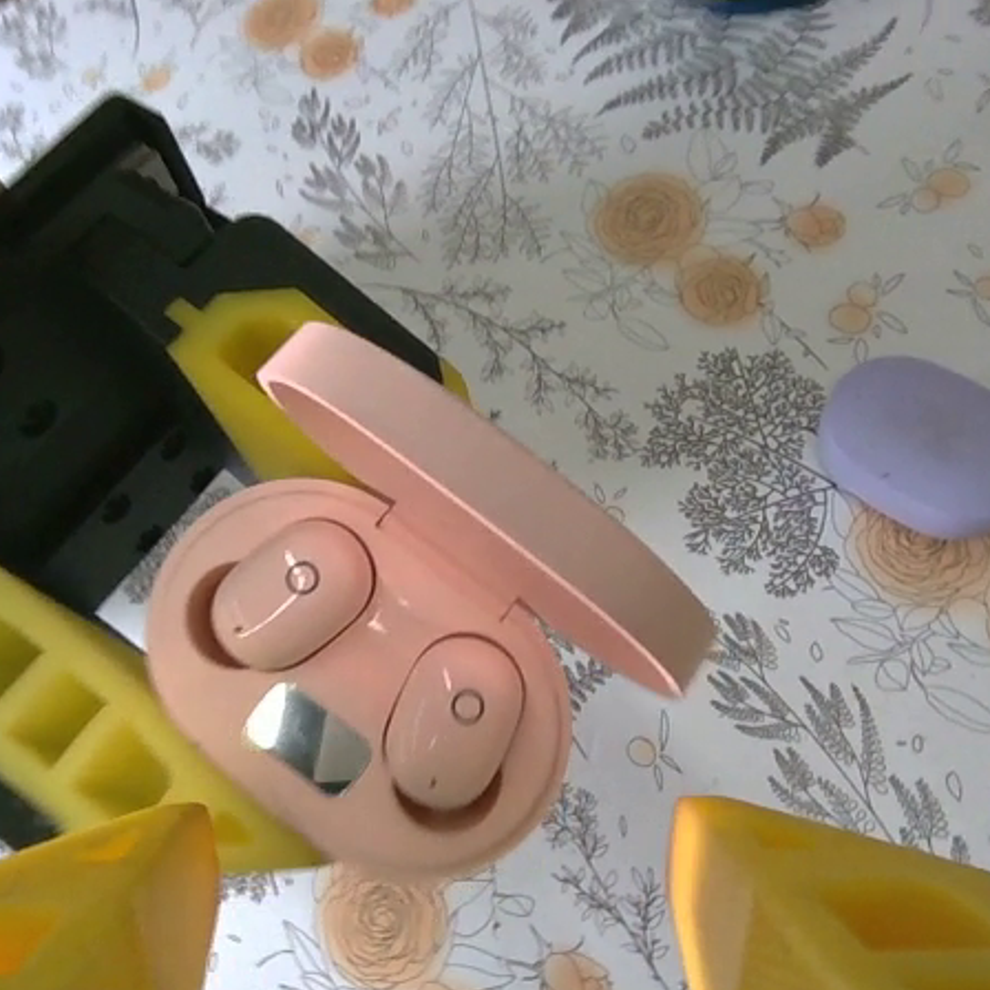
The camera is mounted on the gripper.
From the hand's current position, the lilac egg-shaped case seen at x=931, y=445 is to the right.
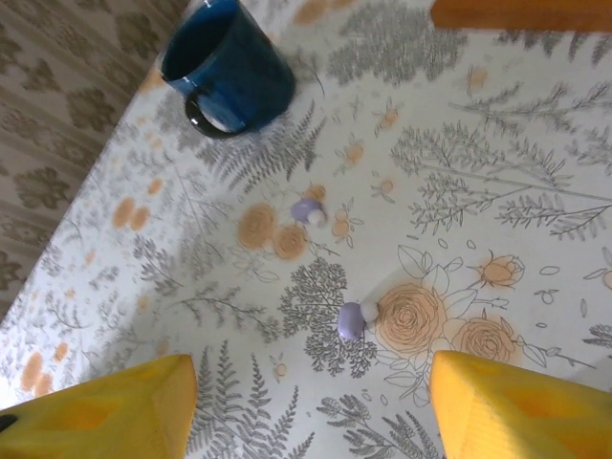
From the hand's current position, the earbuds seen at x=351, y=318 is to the right.
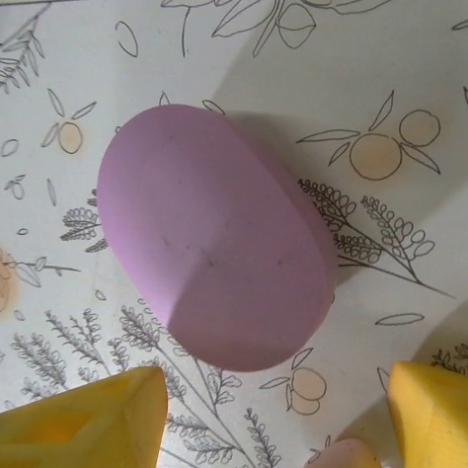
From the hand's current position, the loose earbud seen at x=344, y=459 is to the right.
